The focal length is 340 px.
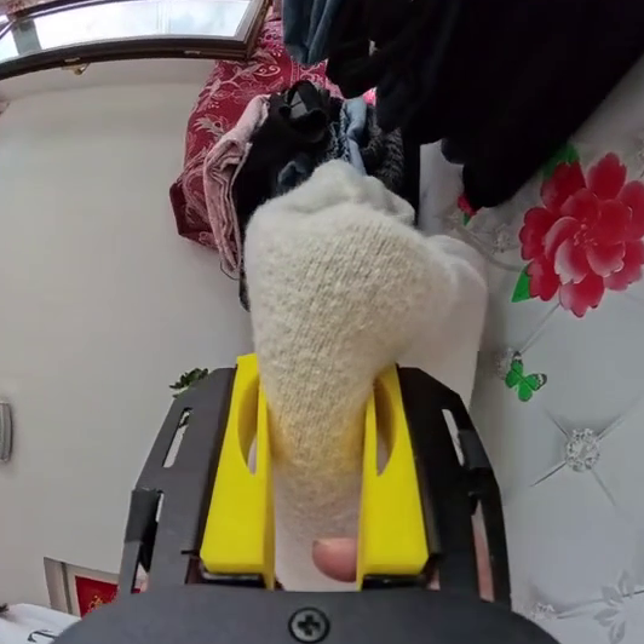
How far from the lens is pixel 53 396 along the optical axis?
1.374 m

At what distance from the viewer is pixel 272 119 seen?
0.519 m

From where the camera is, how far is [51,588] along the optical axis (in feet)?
3.838

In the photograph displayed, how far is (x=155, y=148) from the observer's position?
1.699 meters

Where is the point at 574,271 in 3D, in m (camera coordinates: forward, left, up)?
(0.293, -0.255, 0.056)

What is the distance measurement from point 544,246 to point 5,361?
2.205 metres

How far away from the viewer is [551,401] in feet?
0.913

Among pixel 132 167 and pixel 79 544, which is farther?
pixel 132 167

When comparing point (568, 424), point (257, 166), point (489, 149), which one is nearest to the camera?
point (568, 424)

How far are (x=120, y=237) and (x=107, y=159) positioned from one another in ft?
1.801

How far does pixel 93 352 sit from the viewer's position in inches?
57.69

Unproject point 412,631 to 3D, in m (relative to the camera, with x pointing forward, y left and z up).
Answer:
(0.039, -0.016, -0.048)

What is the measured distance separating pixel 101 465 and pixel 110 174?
5.245 ft

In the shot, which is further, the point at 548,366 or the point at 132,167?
the point at 132,167

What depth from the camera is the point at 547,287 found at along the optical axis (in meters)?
0.328

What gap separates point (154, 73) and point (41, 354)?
6.044 ft

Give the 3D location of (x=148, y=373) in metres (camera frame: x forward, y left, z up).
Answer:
(1.521, 0.855, -0.241)

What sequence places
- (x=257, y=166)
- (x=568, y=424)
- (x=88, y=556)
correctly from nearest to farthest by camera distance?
(x=568, y=424)
(x=257, y=166)
(x=88, y=556)

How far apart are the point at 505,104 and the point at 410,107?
3.98 inches

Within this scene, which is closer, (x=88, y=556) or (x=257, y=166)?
(x=257, y=166)

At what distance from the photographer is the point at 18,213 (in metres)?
1.460

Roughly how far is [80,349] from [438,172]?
172.2 cm

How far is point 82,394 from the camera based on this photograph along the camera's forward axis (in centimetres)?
141.7
